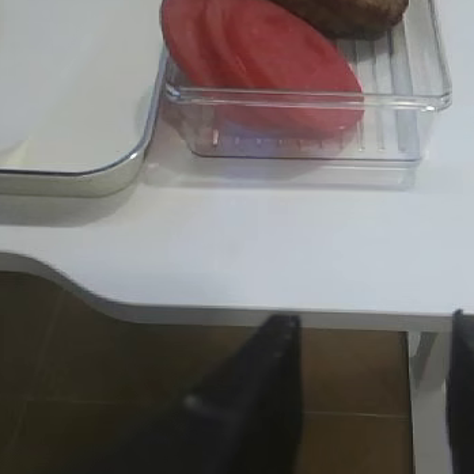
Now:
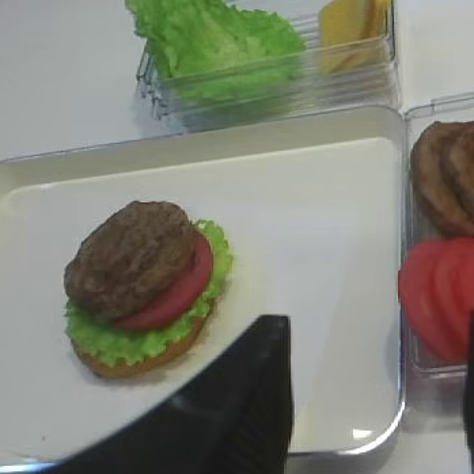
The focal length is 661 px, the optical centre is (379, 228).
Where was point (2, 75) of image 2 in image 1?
out of view
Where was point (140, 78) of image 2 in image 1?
out of view
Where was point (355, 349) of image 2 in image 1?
[100, 103]
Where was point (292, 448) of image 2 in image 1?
[0, 186]
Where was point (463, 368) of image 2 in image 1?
[224, 97]
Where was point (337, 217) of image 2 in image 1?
out of view
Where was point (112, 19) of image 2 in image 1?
out of view
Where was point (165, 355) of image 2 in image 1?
out of view
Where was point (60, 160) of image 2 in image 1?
out of view
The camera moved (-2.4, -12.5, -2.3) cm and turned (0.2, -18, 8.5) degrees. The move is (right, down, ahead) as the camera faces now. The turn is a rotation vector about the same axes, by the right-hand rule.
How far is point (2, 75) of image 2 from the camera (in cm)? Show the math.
In image 1: out of view, so can't triangulate
Estimated depth ≈ 68.3 cm
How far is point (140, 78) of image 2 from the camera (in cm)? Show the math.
In image 1: out of view, so can't triangulate
Estimated depth ≈ 50.1 cm
